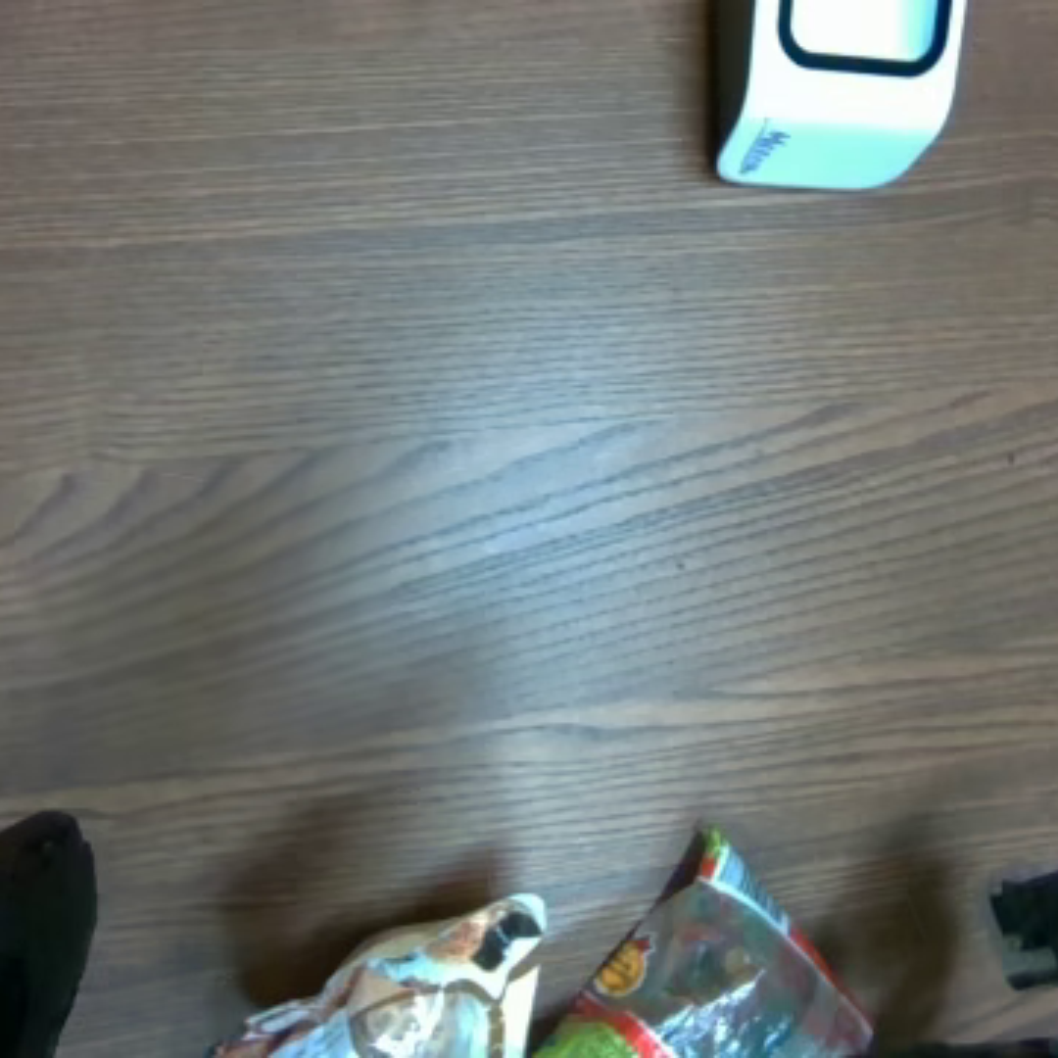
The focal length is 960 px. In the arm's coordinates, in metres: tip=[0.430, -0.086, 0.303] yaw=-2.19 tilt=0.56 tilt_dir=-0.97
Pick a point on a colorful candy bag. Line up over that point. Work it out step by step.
Colorful candy bag: at (712, 985)
Where the gripper would land: (424, 659)
Gap right in the image ≈ 0.125 m
Gap up in the image ≈ -0.139 m
Image right, in the arm's axes = (cos(yaw), sin(yaw)) = (cos(-2.19), sin(-2.19)) = (-0.580, -0.814)
Image up, in the arm's axes = (-sin(yaw), cos(yaw)) = (0.814, -0.580)
Move = gap right × image right + gap up × image up = 0.125 × (-0.580, -0.814) + (-0.139) × (0.814, -0.580) = (-0.186, -0.021) m
Target = tip + move = (0.430, -0.086) + (-0.186, -0.021) = (0.244, -0.107) m
Length of the move = √((-0.186)² + (-0.021)²) = 0.187 m
Lined up before the move (within 0.02 m)? 0.187 ≥ 0.02, so no
